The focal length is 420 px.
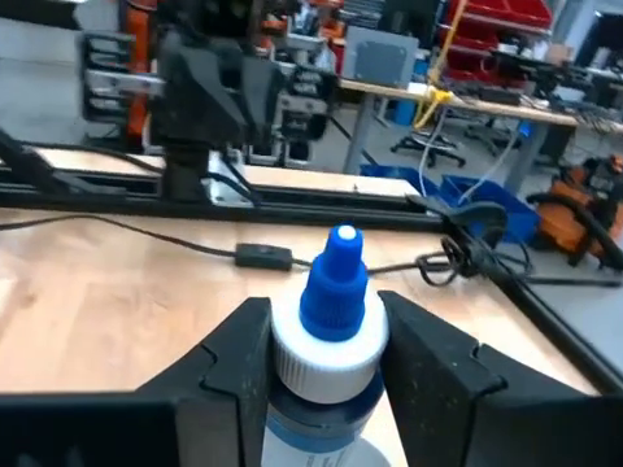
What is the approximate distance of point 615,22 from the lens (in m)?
3.655

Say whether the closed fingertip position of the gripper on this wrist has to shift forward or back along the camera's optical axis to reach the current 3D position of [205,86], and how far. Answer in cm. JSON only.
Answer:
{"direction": "forward", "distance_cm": 14.3}

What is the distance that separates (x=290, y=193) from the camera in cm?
56.2

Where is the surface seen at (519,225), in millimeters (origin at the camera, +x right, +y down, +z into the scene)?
(1157, -47, 2424)

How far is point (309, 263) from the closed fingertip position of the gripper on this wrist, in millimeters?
345

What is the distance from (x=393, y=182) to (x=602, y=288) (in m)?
2.155

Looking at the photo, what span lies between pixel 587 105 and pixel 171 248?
3.112 meters

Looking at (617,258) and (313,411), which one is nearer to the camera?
(313,411)

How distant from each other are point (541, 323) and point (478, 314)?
0.064 meters

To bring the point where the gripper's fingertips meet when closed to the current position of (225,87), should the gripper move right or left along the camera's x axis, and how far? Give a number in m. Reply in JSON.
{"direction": "left", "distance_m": 0.059}

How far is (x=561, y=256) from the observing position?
2.570 metres

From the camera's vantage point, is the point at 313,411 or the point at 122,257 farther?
the point at 122,257

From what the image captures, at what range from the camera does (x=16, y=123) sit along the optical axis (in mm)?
2574

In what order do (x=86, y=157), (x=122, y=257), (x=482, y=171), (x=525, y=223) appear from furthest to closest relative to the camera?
(x=482, y=171), (x=525, y=223), (x=86, y=157), (x=122, y=257)

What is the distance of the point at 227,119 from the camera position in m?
0.242

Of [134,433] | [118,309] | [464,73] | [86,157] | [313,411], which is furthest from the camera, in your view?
[464,73]

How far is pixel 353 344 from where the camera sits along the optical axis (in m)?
0.091

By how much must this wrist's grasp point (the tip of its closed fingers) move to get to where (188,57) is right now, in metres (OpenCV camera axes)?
(-0.080, -0.129, 0.150)

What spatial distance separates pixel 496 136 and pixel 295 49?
109.60 inches

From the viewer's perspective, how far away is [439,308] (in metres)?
0.440

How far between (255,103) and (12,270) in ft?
0.891

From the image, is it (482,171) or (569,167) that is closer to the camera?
(569,167)

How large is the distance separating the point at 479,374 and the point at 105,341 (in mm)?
313

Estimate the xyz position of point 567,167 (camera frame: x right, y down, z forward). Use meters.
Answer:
(1.495, -0.384, 2.557)

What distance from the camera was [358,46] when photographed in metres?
1.927

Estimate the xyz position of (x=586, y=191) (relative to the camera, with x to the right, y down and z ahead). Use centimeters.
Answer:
(149.4, -23.0, 238.9)

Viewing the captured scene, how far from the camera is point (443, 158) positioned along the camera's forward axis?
141.90 inches
